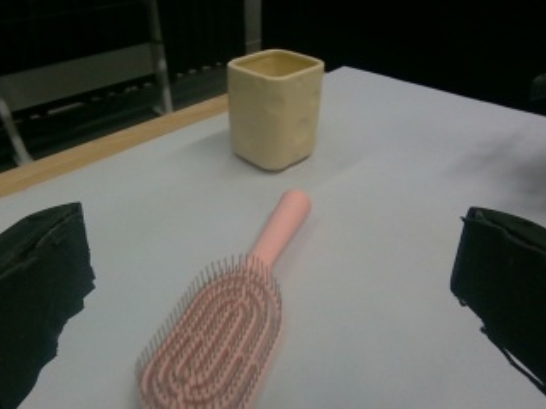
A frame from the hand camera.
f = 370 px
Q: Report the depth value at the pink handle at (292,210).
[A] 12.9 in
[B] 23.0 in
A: A
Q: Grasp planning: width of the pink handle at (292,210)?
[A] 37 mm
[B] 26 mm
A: B
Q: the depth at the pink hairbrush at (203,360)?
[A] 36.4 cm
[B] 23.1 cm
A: B
